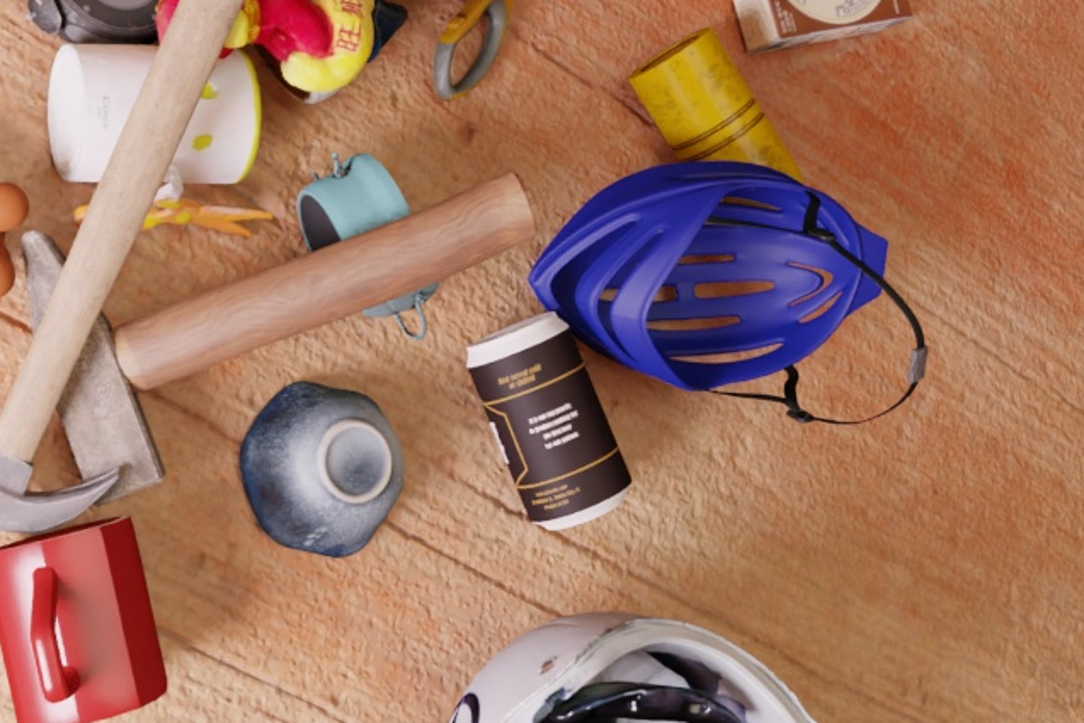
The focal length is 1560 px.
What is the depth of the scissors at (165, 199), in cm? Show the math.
Edge pixels: (80, 205), (273, 219)
True size parallel to the image plane ~ 11.5 cm
Apparent size = sqrt((273 - 80)**2 + (219 - 205)**2) = 194 px
Depth = focal length * true size / apparent size = 1560 * 11.5 / 194 = 92.5 cm
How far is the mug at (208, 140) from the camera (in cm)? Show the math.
Edge pixels: (47, 113), (261, 114)
True size parallel to the image plane ~ 12.6 cm
Apparent size = sqrt((261 - 47)**2 + (114 - 113)**2) = 214 px
Depth = focal length * true size / apparent size = 1560 * 12.6 / 214 = 91.9 cm
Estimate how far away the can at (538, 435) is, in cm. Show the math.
Edge pixels: (508, 326), (588, 520)
True size parallel to the image plane ~ 13.6 cm
Apparent size = sqrt((588 - 508)**2 + (520 - 326)**2) = 210 px
Depth = focal length * true size / apparent size = 1560 * 13.6 / 210 = 101.0 cm
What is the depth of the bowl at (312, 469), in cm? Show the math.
Edge pixels: (318, 383), (320, 555)
True size parallel to the image plane ~ 10.4 cm
Apparent size = sqrt((320 - 318)**2 + (555 - 383)**2) = 172 px
Depth = focal length * true size / apparent size = 1560 * 10.4 / 172 = 94.3 cm
